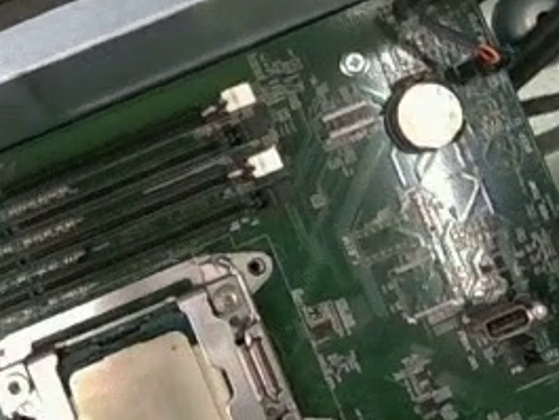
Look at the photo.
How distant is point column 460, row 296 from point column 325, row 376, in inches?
roughly 1.9 inches
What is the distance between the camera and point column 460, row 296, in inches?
roughly 10.8 inches
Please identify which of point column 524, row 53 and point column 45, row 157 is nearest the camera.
point column 45, row 157
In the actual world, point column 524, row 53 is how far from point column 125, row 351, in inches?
roughly 6.3 inches
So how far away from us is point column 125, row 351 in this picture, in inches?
roughly 9.7 inches
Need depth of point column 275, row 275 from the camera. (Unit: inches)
roughly 10.4 inches
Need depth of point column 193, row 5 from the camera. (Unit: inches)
roughly 4.4 inches
